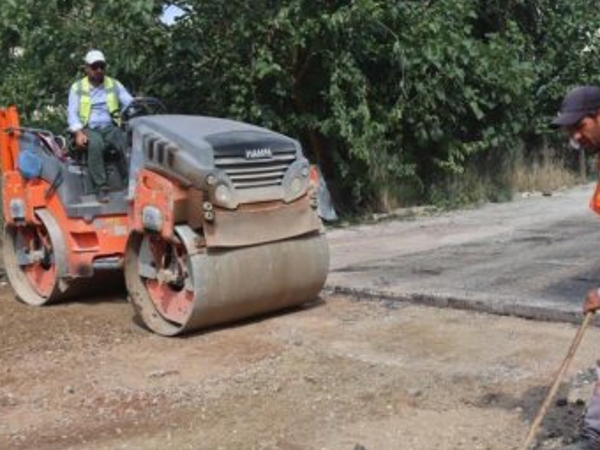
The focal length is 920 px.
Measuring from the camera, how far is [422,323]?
6.59m

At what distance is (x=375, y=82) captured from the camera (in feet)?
42.8

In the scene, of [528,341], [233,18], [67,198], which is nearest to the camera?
[528,341]

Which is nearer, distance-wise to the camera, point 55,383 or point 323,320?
point 55,383

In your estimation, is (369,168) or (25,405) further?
(369,168)

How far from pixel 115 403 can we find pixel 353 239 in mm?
6367

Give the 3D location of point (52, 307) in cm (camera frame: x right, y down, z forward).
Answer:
(-203, 68, 780)

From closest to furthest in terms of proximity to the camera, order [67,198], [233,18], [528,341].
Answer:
[528,341]
[67,198]
[233,18]

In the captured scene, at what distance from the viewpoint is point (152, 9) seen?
35.8 ft

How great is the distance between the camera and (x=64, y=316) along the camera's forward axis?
24.3ft

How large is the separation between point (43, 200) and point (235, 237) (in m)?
2.12

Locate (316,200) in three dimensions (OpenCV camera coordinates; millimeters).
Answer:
(128, -186, 6957)

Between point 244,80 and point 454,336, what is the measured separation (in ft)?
21.4

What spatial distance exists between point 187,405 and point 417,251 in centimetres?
529

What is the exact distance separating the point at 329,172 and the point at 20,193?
6.13 metres

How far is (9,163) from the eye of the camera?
8.15 meters

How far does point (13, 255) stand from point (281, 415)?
415 centimetres

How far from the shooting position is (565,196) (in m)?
15.6

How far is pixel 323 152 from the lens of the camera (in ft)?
43.1

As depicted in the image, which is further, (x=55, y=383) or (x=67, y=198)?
(x=67, y=198)

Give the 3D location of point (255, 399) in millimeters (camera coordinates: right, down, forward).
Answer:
(-246, 968, 5162)

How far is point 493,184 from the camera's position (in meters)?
15.8

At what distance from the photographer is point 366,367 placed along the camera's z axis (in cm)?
559
